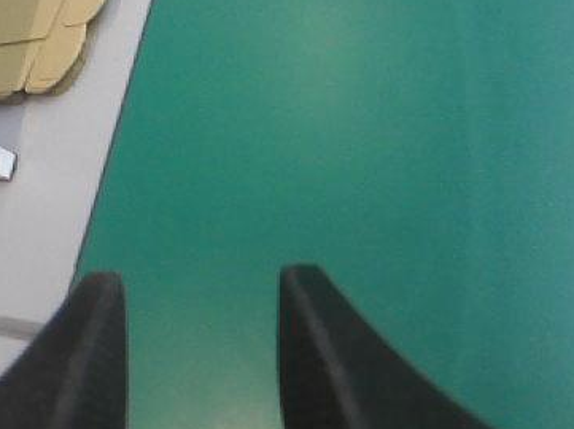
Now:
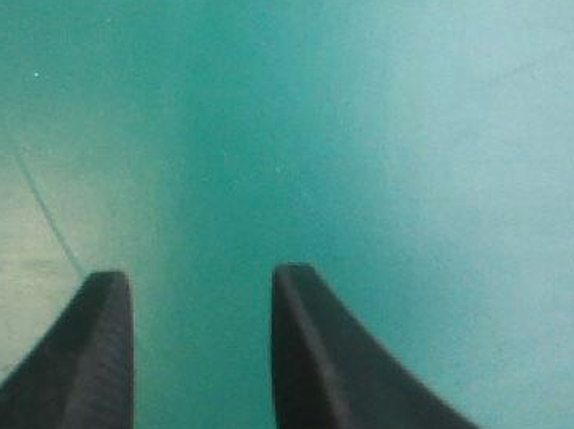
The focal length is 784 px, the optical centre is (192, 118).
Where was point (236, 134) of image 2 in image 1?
[525, 397]
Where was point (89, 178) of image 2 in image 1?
hidden
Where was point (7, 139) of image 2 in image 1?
hidden
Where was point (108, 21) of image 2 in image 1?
[424, 295]
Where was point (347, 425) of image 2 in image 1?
on the gripper
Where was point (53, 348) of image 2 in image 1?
on the gripper
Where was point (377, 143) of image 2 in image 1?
out of view
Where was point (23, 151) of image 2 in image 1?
hidden
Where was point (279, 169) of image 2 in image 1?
out of view
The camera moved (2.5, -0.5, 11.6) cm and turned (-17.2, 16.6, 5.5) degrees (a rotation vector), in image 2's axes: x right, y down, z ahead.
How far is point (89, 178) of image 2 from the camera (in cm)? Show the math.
Same point in image 1: hidden, so can't triangulate
Depth ≈ 24.6 cm
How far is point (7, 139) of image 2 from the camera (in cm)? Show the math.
Same point in image 1: hidden, so can't triangulate
Depth ≈ 25.2 cm
